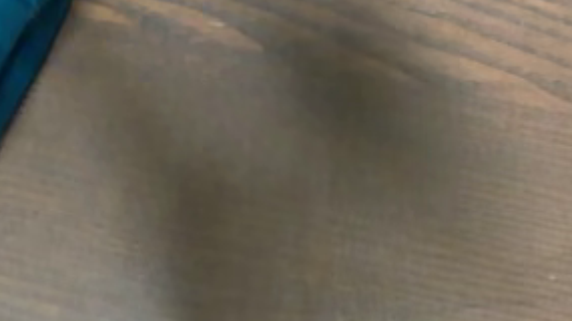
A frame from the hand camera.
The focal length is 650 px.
- At what distance from the camera does the spot at pixel <143, 115> appear? Roughly is fine.
- It's about 0.30 m away.
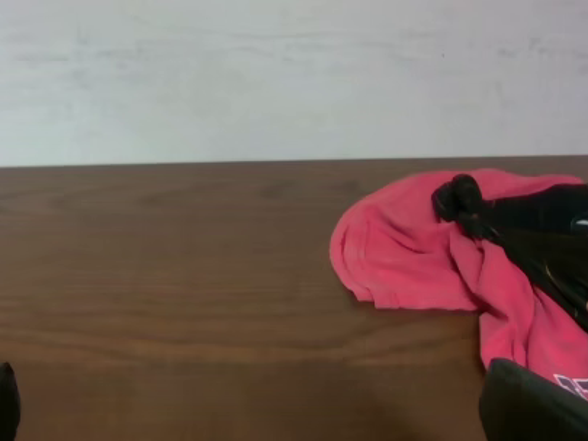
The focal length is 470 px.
- At what distance from the camera does the spot at pixel <408, 166> appear? Roughly is fine.
- It's about 0.61 m away.
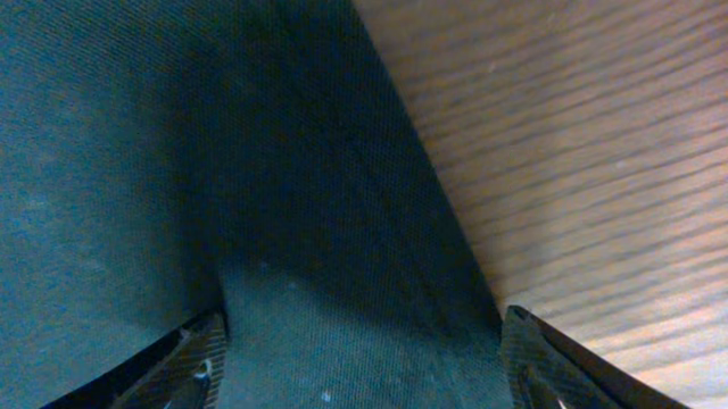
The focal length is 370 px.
- At what distance from the camera does the spot at pixel <531, 358> appear? Roughly is fine.
- It's about 0.08 m away.
